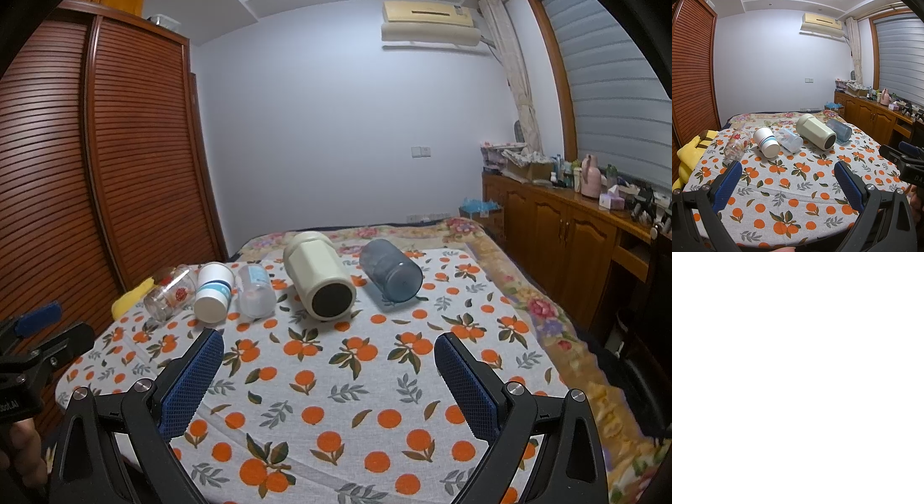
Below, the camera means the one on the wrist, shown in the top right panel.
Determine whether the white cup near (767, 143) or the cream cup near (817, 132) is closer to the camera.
the white cup

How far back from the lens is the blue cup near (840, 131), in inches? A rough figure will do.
approximately 17 in

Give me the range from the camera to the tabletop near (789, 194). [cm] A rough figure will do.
approximately 23 cm

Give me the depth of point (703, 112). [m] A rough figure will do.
approximately 0.85 m

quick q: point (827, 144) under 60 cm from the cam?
yes

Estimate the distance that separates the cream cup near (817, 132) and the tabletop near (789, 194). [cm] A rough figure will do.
approximately 21 cm

